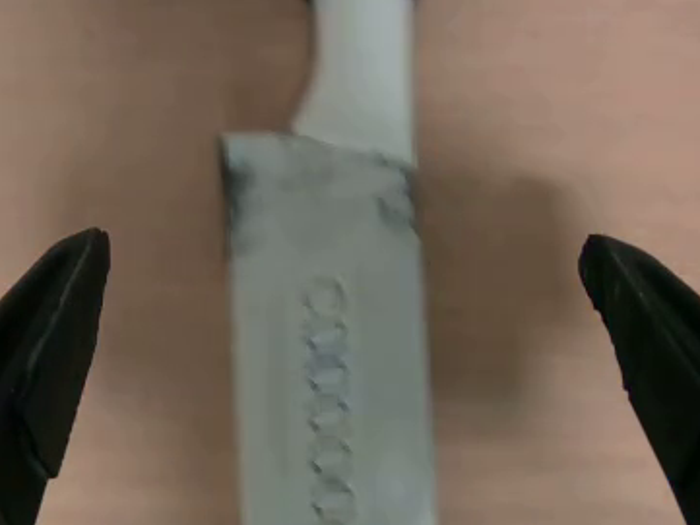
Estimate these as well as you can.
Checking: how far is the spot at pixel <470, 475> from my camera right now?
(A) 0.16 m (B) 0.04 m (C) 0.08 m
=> A
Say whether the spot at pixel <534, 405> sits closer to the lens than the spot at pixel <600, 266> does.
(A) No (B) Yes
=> A
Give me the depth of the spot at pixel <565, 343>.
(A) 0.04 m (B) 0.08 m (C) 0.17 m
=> C
